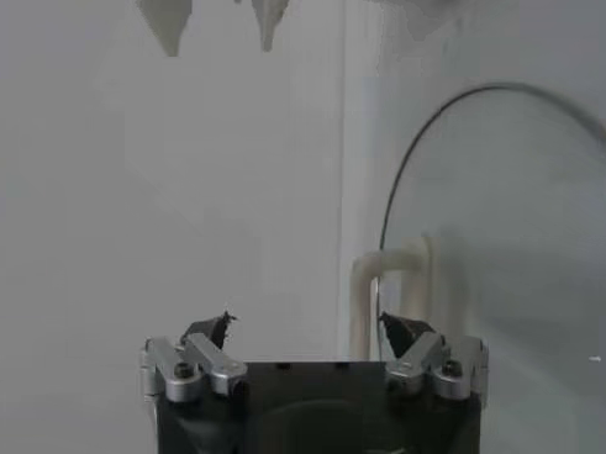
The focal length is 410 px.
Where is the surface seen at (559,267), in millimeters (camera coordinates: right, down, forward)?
(117, 18, 189)

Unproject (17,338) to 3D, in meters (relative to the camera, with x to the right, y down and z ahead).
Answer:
(-0.381, 0.149, 0.519)

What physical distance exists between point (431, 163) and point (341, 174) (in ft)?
0.881

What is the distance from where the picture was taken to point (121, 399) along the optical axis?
550 millimetres

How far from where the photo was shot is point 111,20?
0.510m

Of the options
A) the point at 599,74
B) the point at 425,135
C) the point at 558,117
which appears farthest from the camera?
the point at 425,135

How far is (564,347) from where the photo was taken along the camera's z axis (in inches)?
7.31

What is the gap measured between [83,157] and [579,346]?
21.55 inches

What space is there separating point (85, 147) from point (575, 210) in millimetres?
533

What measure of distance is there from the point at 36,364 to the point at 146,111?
0.370m

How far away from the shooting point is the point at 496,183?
0.233 metres

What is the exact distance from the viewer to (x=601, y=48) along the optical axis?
0.168m

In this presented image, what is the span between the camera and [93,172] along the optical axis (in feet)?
1.706

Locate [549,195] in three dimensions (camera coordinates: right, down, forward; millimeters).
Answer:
(116, -15, 195)

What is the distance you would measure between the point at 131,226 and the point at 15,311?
0.620 feet

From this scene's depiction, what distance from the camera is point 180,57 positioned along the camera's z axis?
1.739 feet

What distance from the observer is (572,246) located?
182mm

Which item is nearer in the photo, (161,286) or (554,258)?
(554,258)

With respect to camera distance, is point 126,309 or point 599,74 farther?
point 126,309

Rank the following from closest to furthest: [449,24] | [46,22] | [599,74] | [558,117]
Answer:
[599,74]
[558,117]
[449,24]
[46,22]

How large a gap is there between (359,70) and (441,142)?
22.3cm

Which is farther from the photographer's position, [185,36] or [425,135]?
[185,36]

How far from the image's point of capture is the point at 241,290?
0.570 metres
